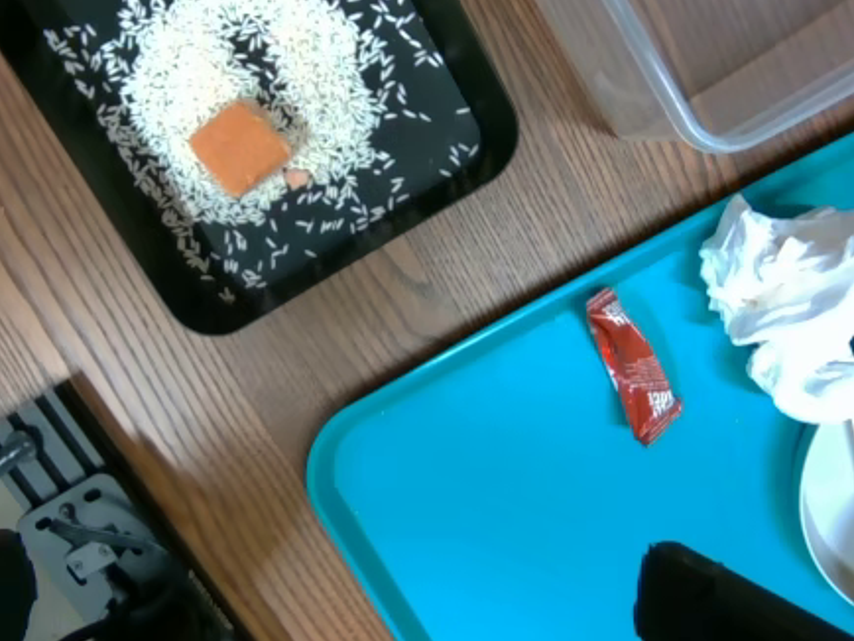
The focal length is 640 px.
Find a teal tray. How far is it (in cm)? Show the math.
Position in the image: (494, 496)
Edge pixels: (370, 596), (801, 430)
Span in the image = √((801 - 370)² + (596 - 430)²) = 462 px
True span ≈ 25.6 cm
Depth = focal length × true span / span in the image = 640 × 25.6 / 462 = 35.5 cm
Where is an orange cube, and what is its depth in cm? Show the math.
Position in the image: (241, 148)
Edge pixels: (209, 172), (270, 125)
Span in the image = √((270 - 209)² + (172 - 125)²) = 77 px
True span ≈ 3.7 cm
Depth = focal length × true span / span in the image = 640 × 3.7 / 77 = 30.8 cm
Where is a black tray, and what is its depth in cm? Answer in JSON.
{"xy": [61, 12], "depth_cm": 32.0}
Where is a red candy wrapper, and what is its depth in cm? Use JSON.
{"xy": [652, 406], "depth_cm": 33.2}
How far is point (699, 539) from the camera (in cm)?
36.5
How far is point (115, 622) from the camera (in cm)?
32.4
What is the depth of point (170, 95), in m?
0.325
